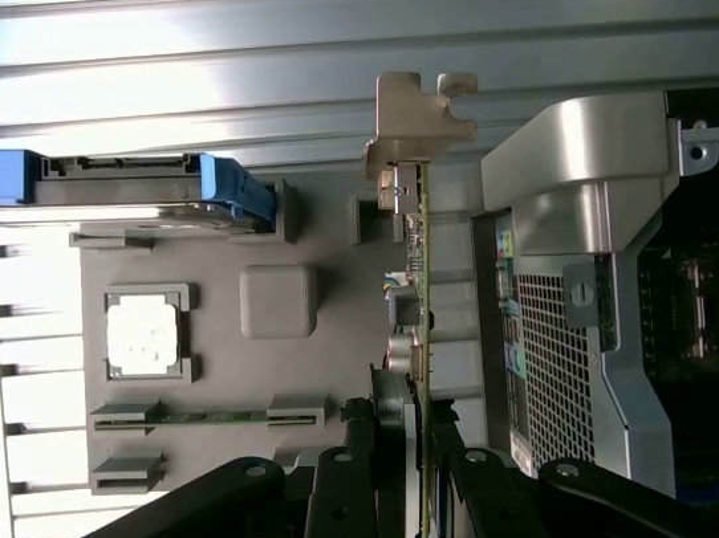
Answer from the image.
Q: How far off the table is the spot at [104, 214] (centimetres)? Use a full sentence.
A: Measured up from the table, the spot at [104, 214] is at 15.1 centimeters.
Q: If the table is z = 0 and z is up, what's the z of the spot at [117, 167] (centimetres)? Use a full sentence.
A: Measured up from the table, the spot at [117, 167] is at 15.6 centimeters.
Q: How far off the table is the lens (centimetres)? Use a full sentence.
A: The camera is 35.0 centimeters above the table.
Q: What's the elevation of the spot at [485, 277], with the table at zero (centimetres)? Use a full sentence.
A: Relative to the table, the height of the spot at [485, 277] is 1.5 centimeters.
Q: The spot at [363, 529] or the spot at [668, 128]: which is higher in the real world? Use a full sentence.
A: Of the spot at [363, 529] and the spot at [668, 128], the spot at [363, 529] is higher.
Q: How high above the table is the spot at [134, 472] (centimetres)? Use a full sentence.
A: Measured up from the table, the spot at [134, 472] is at 3.0 centimeters.
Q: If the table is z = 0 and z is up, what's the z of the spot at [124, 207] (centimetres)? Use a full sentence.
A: Measured up from the table, the spot at [124, 207] is at 15.3 centimeters.
